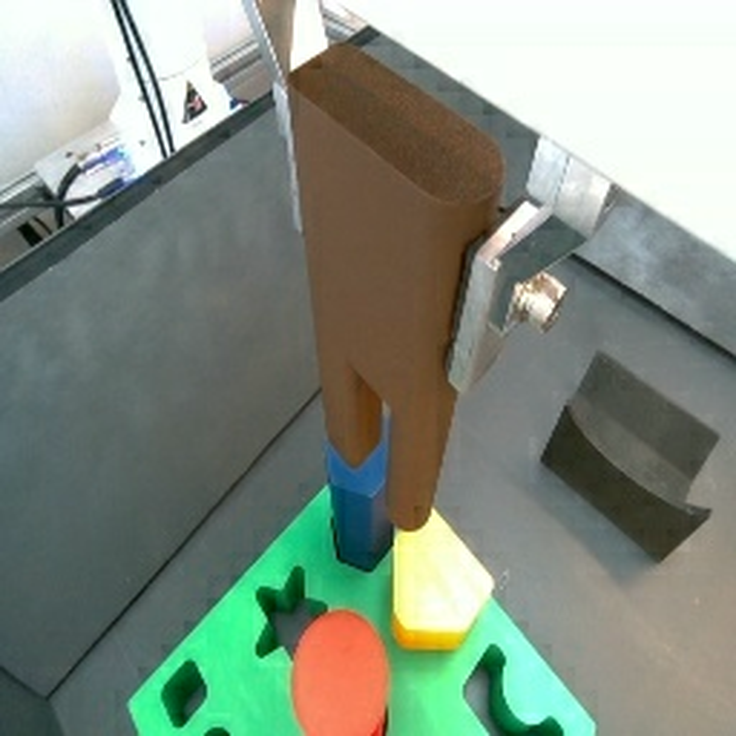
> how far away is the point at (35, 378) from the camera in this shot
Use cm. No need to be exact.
35 centimeters
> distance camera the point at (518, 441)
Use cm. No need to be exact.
46 centimeters
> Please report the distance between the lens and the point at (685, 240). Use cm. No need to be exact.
52 centimeters
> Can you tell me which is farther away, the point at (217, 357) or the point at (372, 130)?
the point at (217, 357)
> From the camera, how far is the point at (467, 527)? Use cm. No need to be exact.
42 centimeters
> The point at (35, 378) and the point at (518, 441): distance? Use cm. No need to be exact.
43 centimeters
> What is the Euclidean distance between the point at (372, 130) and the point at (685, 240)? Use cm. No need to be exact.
55 centimeters
